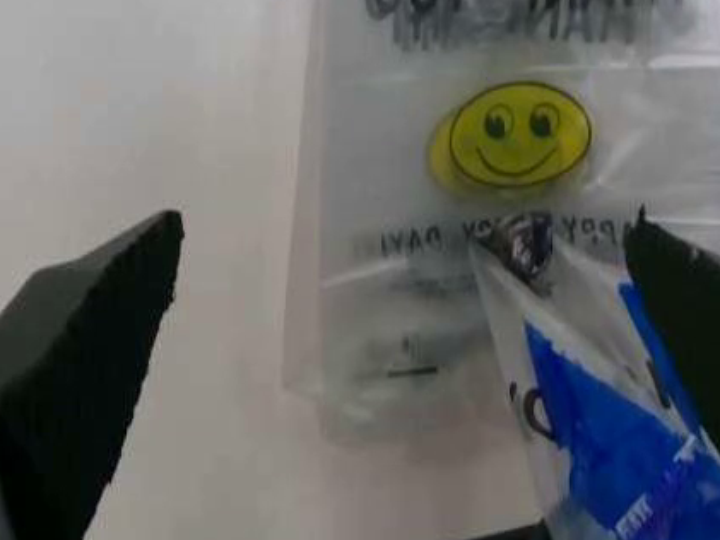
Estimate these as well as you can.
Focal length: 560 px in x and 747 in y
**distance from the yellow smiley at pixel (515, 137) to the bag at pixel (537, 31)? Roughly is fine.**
about 6 cm

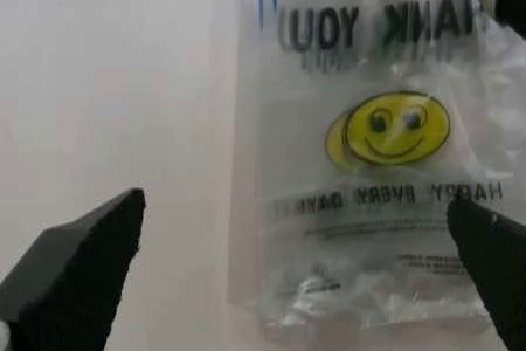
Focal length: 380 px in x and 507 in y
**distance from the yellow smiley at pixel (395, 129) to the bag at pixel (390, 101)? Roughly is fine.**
about 2 cm

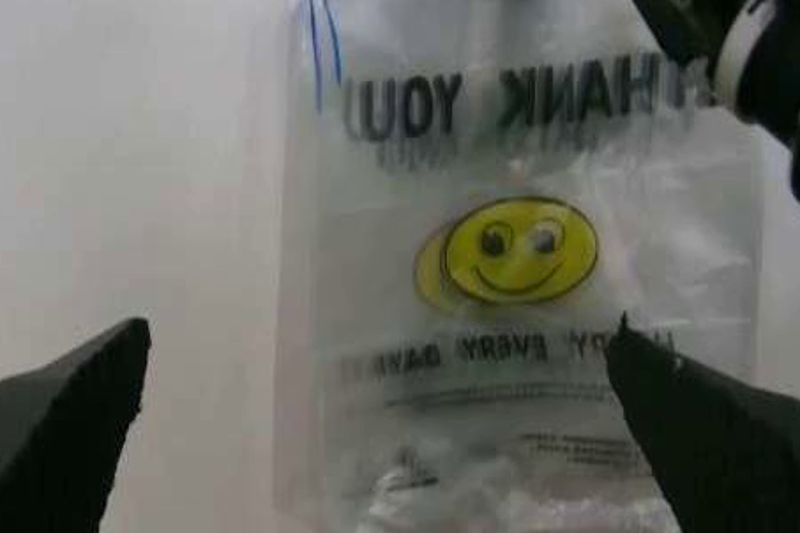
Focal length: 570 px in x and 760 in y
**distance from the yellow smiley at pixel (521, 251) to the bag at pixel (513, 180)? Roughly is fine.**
about 4 cm

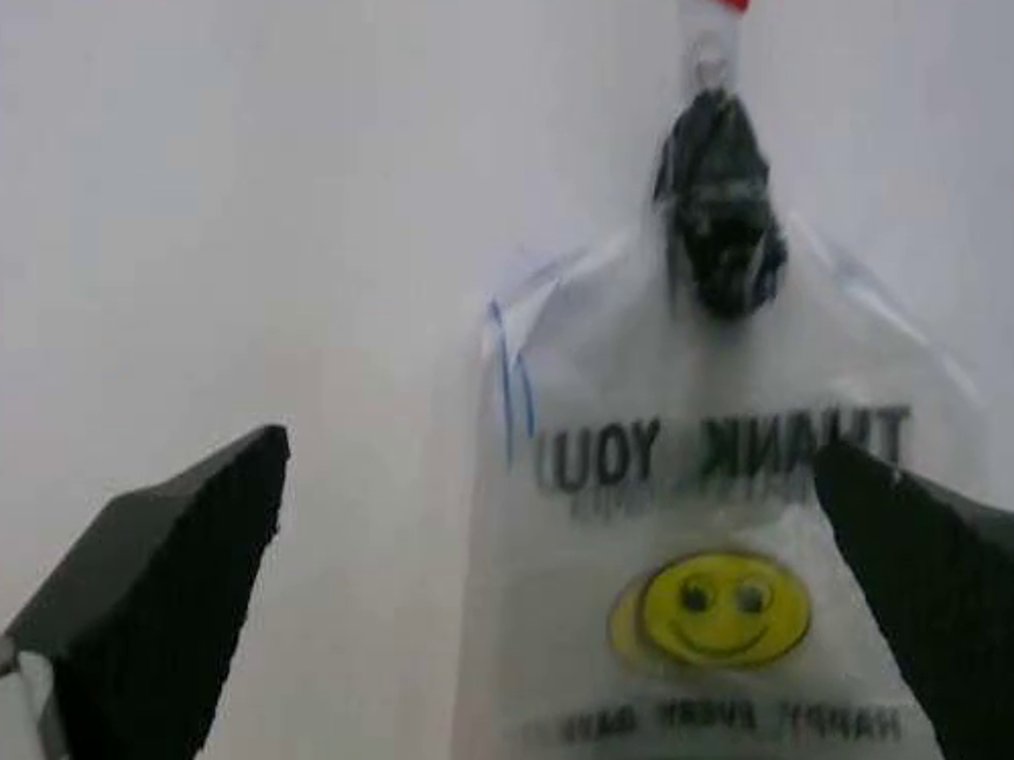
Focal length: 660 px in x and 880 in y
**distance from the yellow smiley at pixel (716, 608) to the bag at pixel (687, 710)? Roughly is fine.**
about 6 cm

